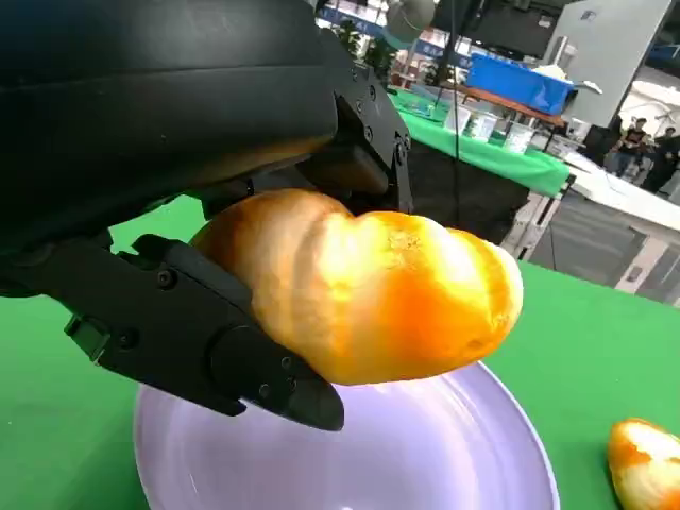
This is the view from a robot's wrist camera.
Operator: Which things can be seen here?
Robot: Gripper, bread, plate, green table, blue bin, people
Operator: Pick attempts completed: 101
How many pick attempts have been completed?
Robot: 101 pick attempts
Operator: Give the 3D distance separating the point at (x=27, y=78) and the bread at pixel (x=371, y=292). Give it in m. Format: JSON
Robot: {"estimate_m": 0.073}
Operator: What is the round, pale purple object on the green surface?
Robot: A plate
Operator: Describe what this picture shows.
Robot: A black robot gripper holds a golden-brown piece of bread above a light purple plate on a green table, with another piece of bread off to the right.
